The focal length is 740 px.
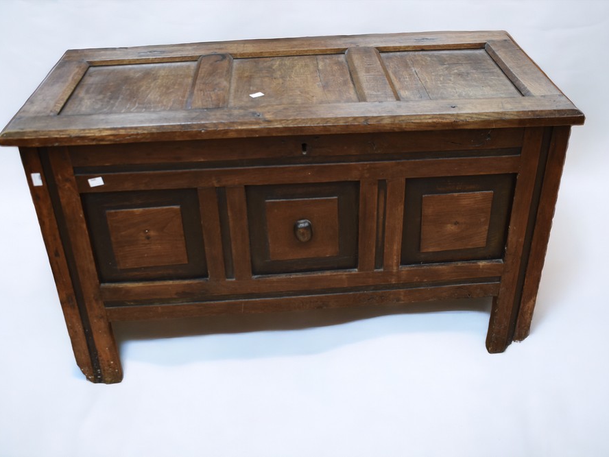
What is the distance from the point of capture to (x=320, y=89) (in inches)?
87.2

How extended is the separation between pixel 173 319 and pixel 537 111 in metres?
1.43

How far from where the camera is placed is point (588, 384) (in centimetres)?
230

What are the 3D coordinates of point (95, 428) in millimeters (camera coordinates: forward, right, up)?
(2218, -622, -595)

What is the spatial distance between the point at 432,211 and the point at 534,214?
12.1 inches

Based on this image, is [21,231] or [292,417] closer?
[292,417]

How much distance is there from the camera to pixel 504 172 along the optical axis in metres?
2.13

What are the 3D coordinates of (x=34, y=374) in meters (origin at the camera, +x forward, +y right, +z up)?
(2.41, -0.87, -0.47)

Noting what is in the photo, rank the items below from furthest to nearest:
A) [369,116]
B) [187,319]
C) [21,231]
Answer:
[21,231]
[187,319]
[369,116]

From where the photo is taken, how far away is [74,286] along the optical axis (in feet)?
7.24

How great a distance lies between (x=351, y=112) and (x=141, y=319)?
0.94 meters

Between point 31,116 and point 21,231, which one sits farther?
point 21,231

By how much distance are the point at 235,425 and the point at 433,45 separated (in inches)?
55.1

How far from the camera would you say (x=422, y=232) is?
7.29 feet

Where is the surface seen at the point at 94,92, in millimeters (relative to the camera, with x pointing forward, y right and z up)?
(2242, -630, 408)

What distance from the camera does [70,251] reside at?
2151 mm

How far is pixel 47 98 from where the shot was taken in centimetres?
217

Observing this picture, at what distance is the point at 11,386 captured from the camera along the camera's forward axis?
7.76 ft

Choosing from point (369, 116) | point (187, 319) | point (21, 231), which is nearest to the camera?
point (369, 116)

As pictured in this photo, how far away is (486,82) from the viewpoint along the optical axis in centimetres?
225

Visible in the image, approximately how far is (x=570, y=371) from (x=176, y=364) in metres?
1.27

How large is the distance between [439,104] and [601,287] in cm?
111

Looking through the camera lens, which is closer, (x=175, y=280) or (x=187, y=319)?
(x=175, y=280)
